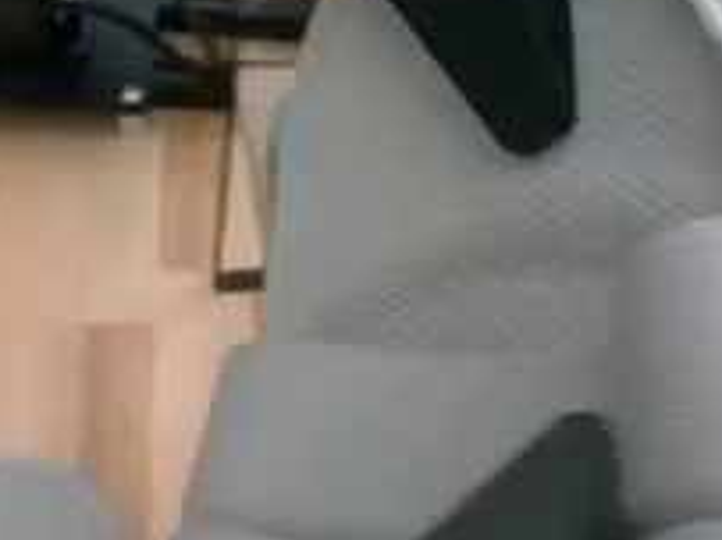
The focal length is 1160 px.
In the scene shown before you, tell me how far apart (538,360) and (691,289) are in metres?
0.028

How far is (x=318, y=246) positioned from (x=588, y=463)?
0.225ft

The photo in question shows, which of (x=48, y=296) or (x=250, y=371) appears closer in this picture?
(x=250, y=371)

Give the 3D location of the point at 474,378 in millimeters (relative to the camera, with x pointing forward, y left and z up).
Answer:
(125, -12, -12)

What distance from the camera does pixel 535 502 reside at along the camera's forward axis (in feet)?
0.272

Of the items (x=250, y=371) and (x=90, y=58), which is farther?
(x=90, y=58)

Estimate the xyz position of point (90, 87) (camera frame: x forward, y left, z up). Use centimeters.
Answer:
(61.4, 12.6, 9.0)

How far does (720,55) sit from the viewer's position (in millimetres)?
115

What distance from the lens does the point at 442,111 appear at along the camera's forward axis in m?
0.148

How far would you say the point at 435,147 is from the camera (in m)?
0.146

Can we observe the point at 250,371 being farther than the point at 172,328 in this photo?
No

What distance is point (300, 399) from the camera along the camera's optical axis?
0.135 m

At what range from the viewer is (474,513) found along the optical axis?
0.271 ft

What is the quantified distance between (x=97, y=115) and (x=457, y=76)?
0.512 m

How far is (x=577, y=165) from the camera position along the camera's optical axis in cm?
12.9

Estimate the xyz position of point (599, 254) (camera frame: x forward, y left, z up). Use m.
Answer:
(0.123, -0.026, 0.002)

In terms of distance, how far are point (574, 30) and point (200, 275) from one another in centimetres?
46.1

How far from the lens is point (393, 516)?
123mm

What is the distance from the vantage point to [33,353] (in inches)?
21.62

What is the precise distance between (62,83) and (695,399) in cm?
55.5

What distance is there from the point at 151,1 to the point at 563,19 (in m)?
0.534
